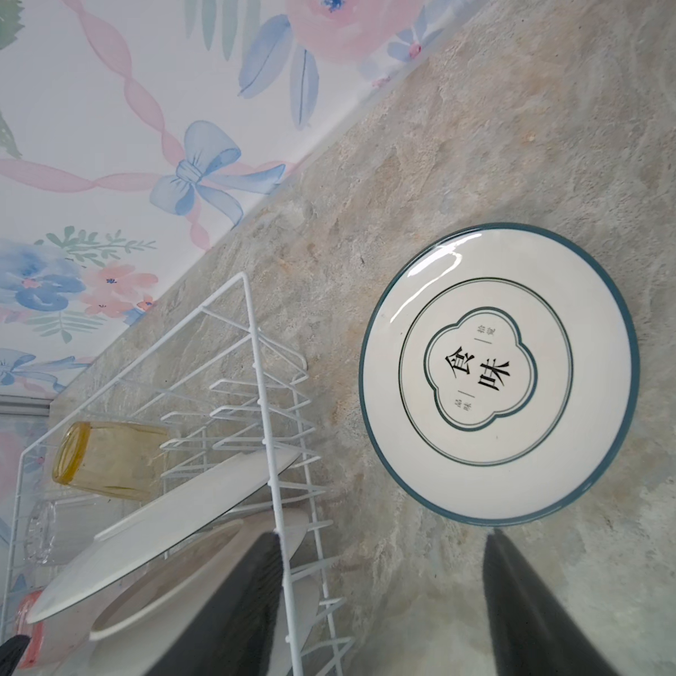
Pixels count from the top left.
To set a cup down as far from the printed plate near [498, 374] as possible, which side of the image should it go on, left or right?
Left
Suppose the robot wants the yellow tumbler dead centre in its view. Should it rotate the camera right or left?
Left
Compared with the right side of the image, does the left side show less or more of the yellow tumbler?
More
